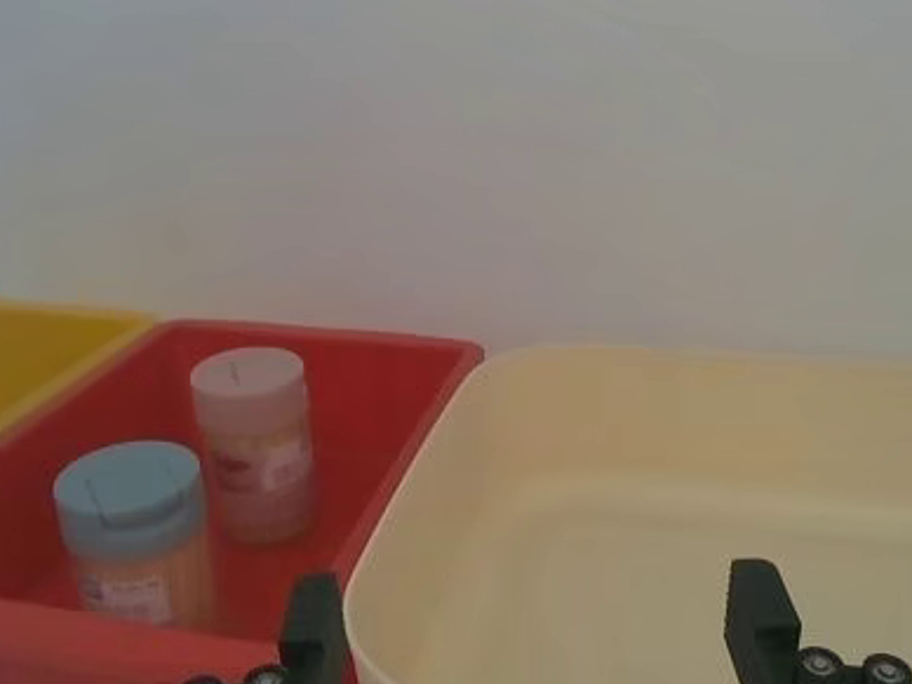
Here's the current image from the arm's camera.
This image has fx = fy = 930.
Can you tell how far the lid near x=128, y=501 is from the camera in cm? Round it. Number only.
Answer: 31
Estimate the lid near x=128, y=501's real width, not how big it looks in the image. (Unit: cm) Round it. Number only.
Answer: 5
What's the depth to the pink jar near x=252, y=386 in cm? Round it. Number only.
Answer: 39
How far from the lid near x=128, y=501 is the pink jar near x=252, y=386 in cm? Round it. Number only.
Answer: 9
